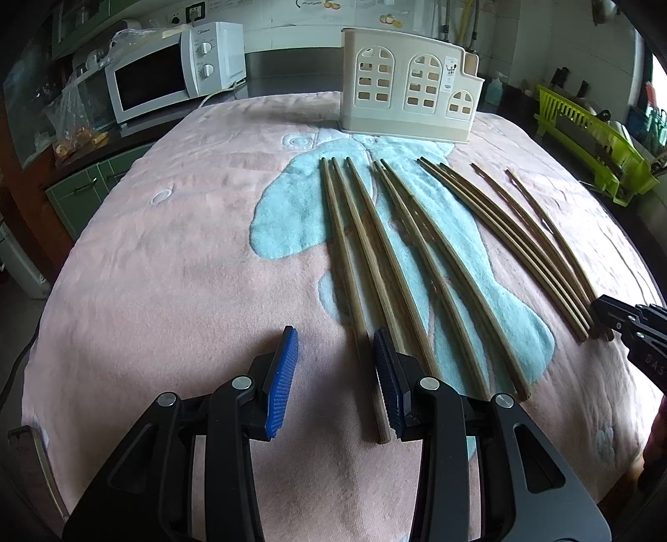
> Camera distance of the point at x=381, y=465?
8.8 cm from the camera.
> Okay, the point at x=513, y=87 versus the point at x=388, y=425: which one's closer to the camera?
The closer one is the point at x=388, y=425.
> Distance of the point at x=468, y=153 from camera < 50 cm?
Yes.
> Okay, the point at x=369, y=436 versus the point at x=129, y=322: which one's closer to the camera?
Going with the point at x=369, y=436.
> Estimate the camera's range to the point at x=355, y=474.
8.5 cm.
> Give me the direct distance from the point at x=355, y=474 to the point at x=513, y=87.
130.1 cm
